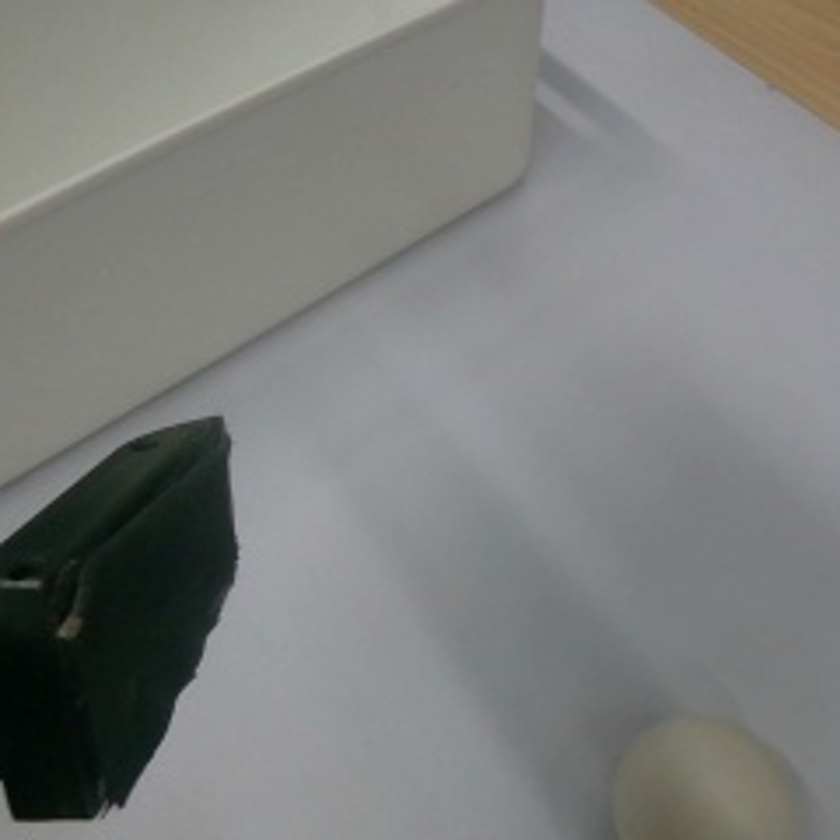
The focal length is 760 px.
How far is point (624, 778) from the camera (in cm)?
17.7
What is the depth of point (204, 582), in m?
0.080
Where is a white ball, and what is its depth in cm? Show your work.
Location: (701, 789)
Endpoints: (617, 778), (792, 778)
Size in pixels = 792 - 617 = 175 px
True size ~ 3.9 cm
Depth = focal length * true size / size in pixels = 760 * 3.9 / 175 = 16.9 cm
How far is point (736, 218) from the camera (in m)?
0.288
